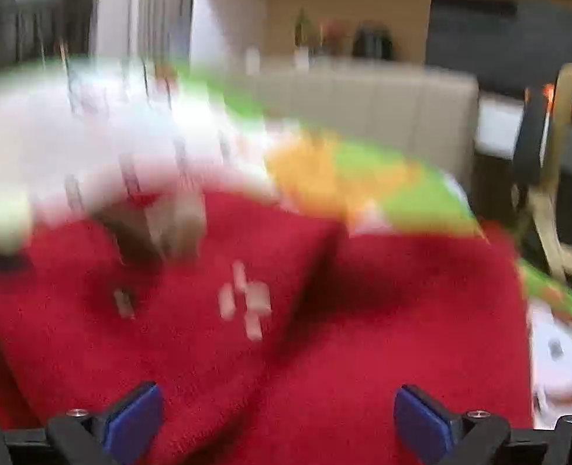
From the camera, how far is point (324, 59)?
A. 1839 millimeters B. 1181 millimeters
A.
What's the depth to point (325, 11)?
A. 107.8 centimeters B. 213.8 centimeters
B.
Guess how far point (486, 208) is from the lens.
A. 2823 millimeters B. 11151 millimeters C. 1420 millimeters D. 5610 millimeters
C.
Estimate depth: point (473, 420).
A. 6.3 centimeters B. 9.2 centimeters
B.
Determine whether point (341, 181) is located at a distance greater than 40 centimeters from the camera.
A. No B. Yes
B.
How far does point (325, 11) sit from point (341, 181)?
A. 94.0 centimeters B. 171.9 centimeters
B.
